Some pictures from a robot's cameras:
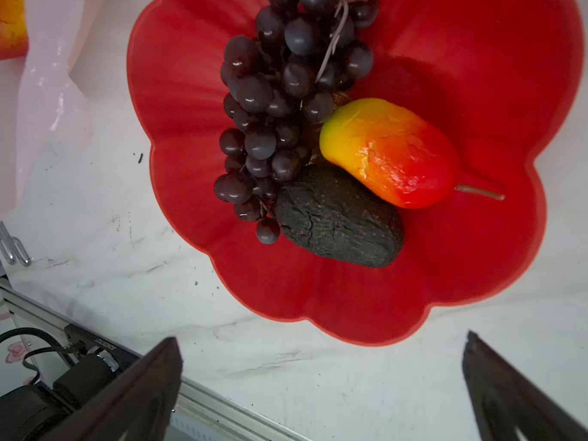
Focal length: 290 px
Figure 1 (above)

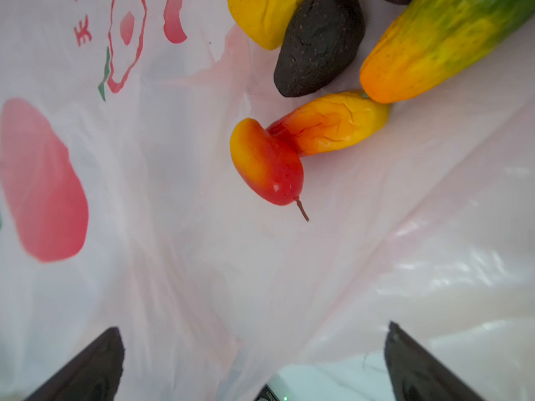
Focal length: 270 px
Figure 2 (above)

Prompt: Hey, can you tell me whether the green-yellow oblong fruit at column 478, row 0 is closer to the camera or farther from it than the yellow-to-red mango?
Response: Closer.

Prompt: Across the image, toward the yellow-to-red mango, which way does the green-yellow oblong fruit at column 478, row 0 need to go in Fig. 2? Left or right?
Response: Left.

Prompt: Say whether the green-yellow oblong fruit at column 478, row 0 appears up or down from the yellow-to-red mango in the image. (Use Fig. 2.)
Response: Up.

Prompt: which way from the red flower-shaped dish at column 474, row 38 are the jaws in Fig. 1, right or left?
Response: Left.

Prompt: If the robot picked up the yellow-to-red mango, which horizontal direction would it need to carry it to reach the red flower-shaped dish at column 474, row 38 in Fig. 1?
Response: Right.

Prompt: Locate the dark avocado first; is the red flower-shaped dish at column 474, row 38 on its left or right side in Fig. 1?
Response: Right.

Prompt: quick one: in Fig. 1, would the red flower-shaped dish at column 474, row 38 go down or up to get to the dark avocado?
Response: Down.

